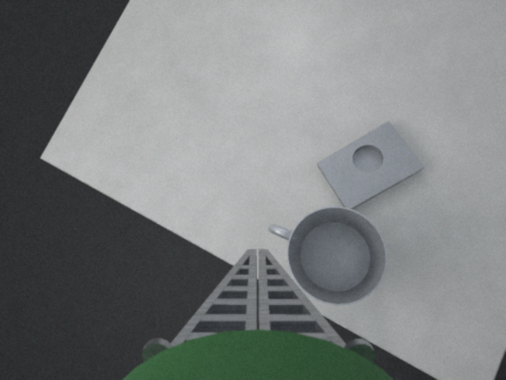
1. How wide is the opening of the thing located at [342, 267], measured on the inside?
3.3 inches
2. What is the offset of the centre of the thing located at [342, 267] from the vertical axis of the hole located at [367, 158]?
4.8 inches
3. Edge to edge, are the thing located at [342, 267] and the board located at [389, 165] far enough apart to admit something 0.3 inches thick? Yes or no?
yes
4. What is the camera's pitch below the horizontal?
71 degrees
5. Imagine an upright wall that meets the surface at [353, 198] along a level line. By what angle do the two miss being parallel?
90 degrees
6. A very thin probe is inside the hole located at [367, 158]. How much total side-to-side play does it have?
1.4 inches
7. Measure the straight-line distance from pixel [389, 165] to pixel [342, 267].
5.2 inches
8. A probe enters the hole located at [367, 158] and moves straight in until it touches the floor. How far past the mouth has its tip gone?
0.5 inches
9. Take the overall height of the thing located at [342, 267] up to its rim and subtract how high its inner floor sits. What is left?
3.9 inches
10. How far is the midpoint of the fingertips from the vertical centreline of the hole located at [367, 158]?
5.7 inches
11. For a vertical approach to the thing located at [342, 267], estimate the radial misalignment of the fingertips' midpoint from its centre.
1.4 inches
